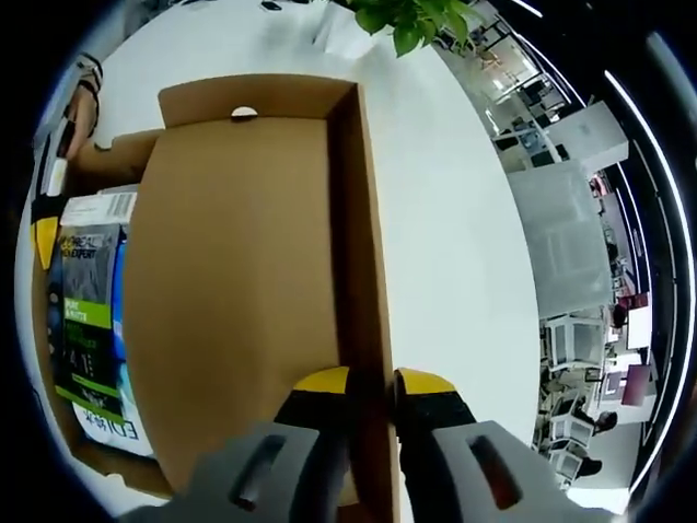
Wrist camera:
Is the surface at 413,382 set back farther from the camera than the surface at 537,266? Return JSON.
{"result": false}
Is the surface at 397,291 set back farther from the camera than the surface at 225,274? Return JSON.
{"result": true}
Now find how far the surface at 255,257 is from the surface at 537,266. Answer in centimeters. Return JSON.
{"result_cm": 70}
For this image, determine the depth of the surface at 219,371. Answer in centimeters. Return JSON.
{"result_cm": 10}
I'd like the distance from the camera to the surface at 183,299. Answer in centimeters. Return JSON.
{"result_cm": 10}
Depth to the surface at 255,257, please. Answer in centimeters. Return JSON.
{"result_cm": 12}
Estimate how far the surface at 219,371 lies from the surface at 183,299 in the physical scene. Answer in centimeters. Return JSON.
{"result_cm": 4}
